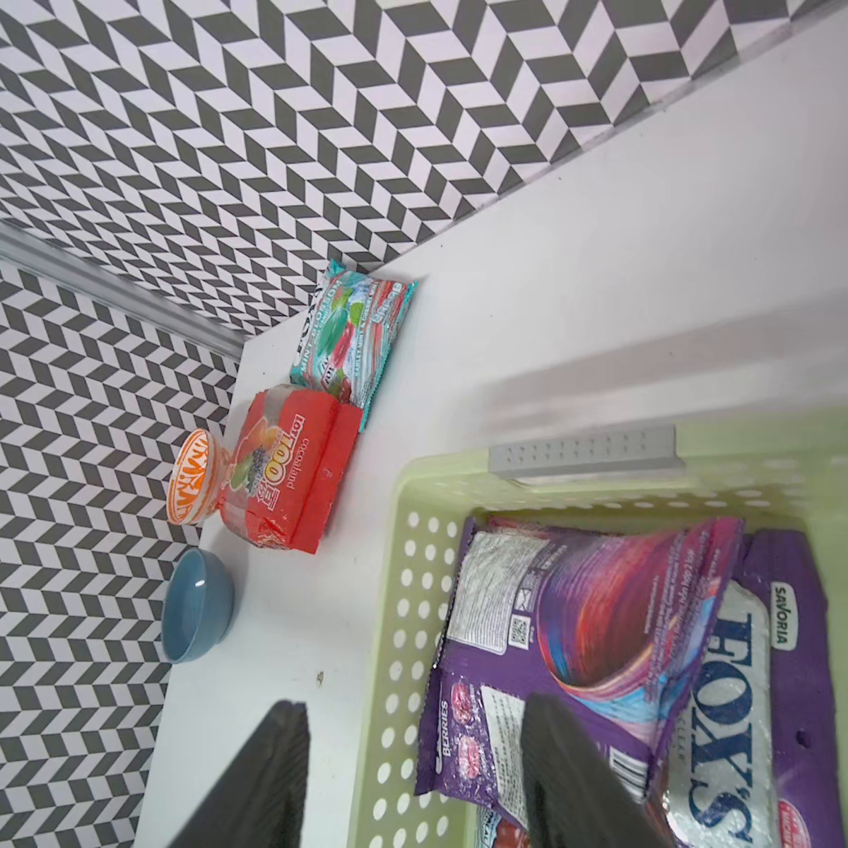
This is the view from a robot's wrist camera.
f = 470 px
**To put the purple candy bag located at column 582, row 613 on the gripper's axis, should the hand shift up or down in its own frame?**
down

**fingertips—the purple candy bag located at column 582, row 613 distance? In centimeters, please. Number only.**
13.0

